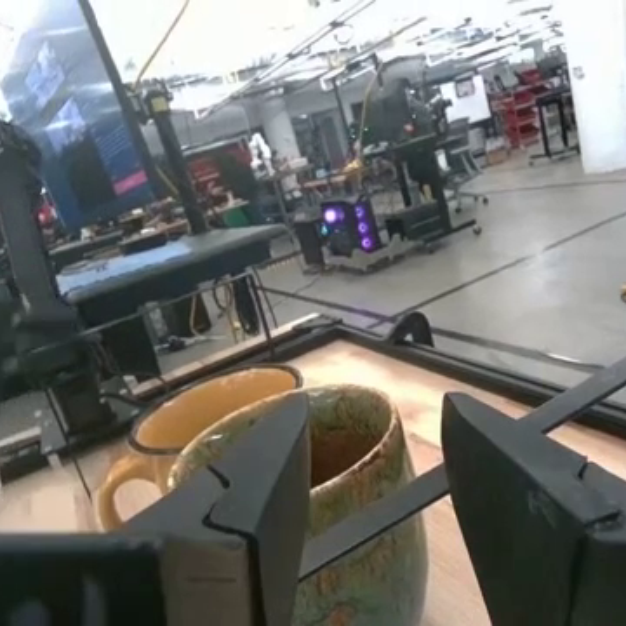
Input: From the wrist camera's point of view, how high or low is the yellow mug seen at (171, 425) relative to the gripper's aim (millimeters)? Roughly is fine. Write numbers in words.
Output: One hundred forty-two millimetres down.
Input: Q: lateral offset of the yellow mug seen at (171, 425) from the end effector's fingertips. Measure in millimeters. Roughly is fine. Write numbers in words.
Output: One hundred ten millimetres to the left.
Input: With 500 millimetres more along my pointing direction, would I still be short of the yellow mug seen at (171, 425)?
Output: No.
